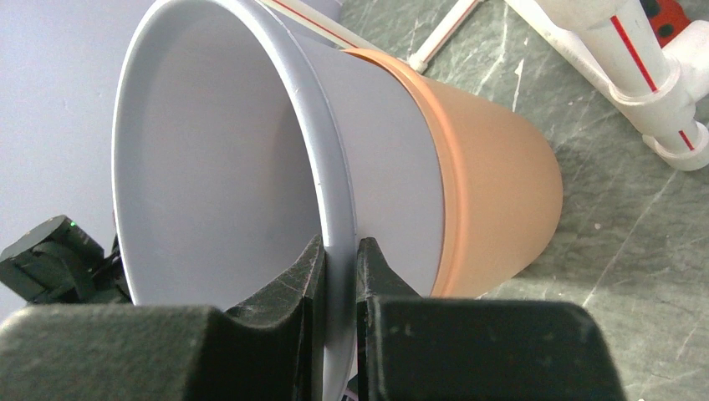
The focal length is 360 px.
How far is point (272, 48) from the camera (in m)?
0.128
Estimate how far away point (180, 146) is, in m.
0.271
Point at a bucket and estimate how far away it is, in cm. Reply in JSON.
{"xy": [277, 145], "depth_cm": 29.7}
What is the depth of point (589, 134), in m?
0.390
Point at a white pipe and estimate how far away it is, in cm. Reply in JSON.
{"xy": [421, 60], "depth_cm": 58.8}
